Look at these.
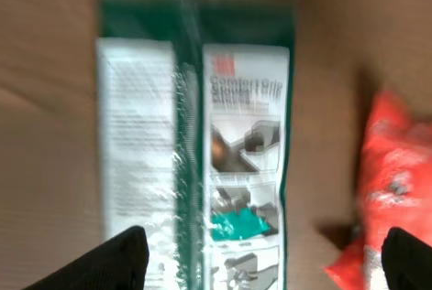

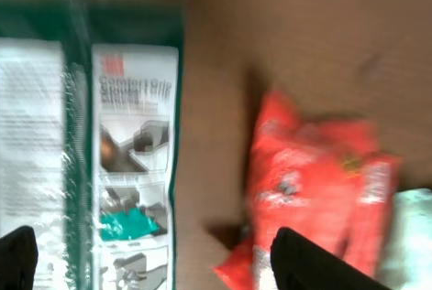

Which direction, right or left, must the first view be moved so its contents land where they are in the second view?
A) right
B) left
B
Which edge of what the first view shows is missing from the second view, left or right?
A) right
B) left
B
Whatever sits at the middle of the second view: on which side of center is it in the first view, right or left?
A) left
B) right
B
